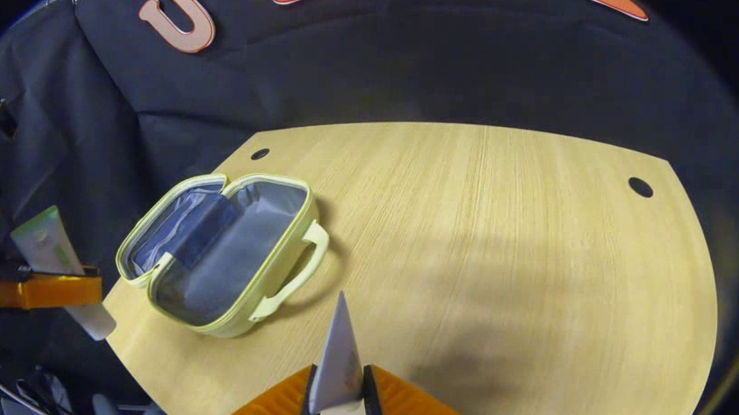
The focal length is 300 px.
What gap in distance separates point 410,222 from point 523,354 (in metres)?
0.257

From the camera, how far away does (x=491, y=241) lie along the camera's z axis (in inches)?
14.34

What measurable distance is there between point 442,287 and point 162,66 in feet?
3.037

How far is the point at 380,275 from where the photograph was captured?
1.205ft

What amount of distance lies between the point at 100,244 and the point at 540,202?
151.2 cm

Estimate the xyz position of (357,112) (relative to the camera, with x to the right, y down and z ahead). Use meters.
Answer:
(-0.023, -0.255, 0.657)

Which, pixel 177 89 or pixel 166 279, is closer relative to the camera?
pixel 166 279

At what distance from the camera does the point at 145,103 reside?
2.239 feet

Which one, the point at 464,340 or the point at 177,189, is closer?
the point at 464,340

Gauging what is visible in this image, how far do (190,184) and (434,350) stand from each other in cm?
62.7

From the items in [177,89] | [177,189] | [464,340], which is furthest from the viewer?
[177,89]

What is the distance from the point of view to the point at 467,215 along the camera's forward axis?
0.409m

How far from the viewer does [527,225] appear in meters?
0.368

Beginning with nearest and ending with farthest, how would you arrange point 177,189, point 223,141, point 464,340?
point 464,340, point 177,189, point 223,141

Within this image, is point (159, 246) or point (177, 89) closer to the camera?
point (159, 246)

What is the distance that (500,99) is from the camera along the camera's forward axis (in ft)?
1.585

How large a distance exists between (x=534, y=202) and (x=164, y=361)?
0.645m

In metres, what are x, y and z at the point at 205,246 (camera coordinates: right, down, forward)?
(-0.290, 0.071, 0.451)

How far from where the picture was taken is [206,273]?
42.5cm

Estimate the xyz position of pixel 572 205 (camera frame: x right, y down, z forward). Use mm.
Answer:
(317, -17, 372)

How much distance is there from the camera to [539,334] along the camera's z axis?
9.96 inches

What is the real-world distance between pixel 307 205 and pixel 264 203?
0.165m

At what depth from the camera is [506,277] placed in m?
0.319
